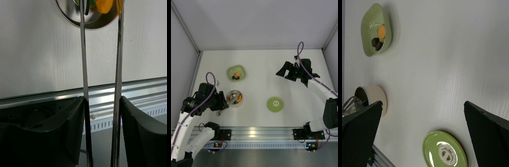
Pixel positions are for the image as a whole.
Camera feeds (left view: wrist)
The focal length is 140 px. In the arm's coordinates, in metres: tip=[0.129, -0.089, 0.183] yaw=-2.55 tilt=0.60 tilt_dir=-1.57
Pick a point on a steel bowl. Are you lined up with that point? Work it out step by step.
Steel bowl: pixel (92, 24)
Going straight down, the gripper lands at: (73, 60)
Gap right in the picture ≈ 0.038 m
Gap up in the picture ≈ 0.072 m
Picture right, in the arm's axes = (cos(yaw), sin(yaw)) = (cos(-2.55), sin(-2.55)) = (-0.830, -0.558)
Picture up, in the arm's axes = (-sin(yaw), cos(yaw)) = (0.558, -0.830)
Move = gap right × picture right + gap up × picture up = 0.038 × (-0.830, -0.558) + 0.072 × (0.558, -0.830) = (0.009, -0.081) m
New position = tip + move = (0.129, -0.089) + (0.009, -0.081) = (0.138, -0.170) m
Distance to move = √(0.009² + (-0.081)²) = 0.081 m
Lined up (within 0.02 m)? 0.081 ≥ 0.02, so no
